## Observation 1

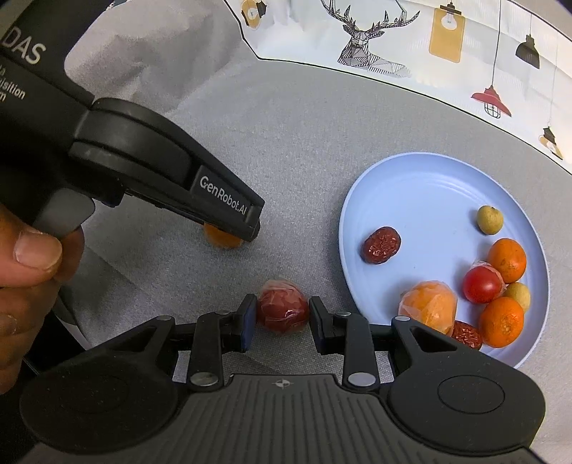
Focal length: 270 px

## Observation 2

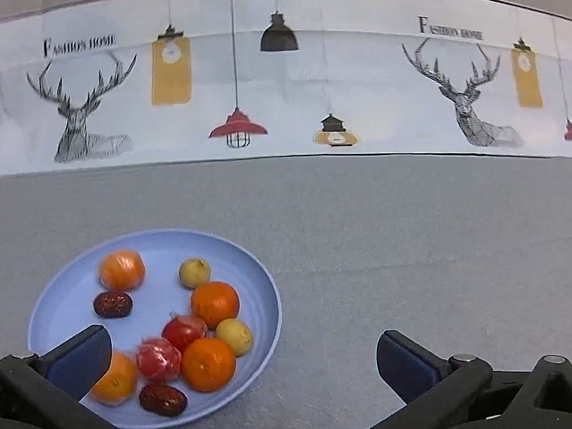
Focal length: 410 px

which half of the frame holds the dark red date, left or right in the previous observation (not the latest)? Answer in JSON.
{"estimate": "right"}
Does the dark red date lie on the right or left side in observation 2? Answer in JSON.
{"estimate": "left"}
